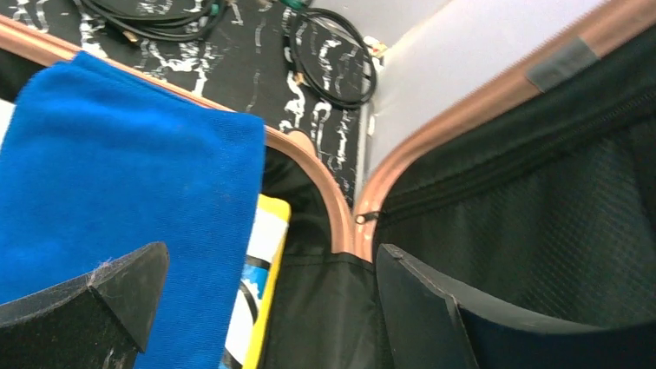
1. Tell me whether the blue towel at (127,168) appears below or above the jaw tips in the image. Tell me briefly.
In the image, the blue towel at (127,168) is above the jaw tips.
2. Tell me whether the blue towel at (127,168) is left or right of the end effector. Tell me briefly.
To line up with the blue towel at (127,168), the gripper must shift left.
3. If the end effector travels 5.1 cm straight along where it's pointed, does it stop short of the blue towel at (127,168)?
Yes.
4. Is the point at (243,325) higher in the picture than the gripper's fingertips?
No.
